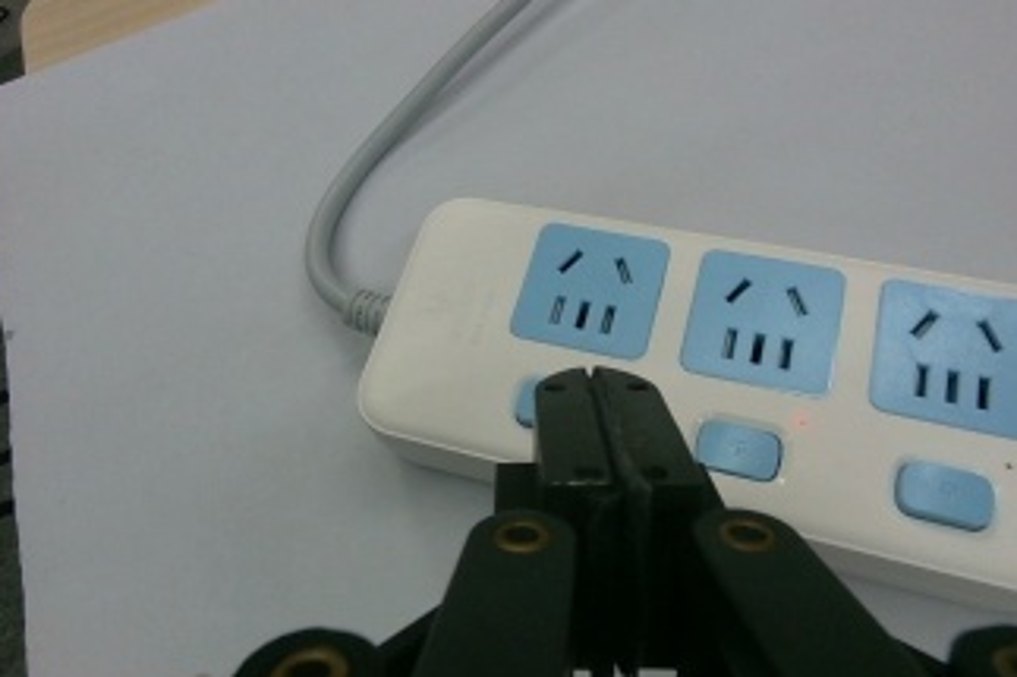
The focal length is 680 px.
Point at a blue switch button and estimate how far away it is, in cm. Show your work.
Position in the image: (946, 495)
Edge pixels: (938, 524), (952, 469)
Span in the image = √((952 - 938)² + (524 - 469)²) = 57 px
Real span ≈ 1.2 cm
Distance = focal length · real span / span in the image = 680 · 1.2 / 57 = 14.3 cm
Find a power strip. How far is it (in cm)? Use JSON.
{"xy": [889, 395], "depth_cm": 15.1}
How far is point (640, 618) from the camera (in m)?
0.08
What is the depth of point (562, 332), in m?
0.17
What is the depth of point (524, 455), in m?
0.16
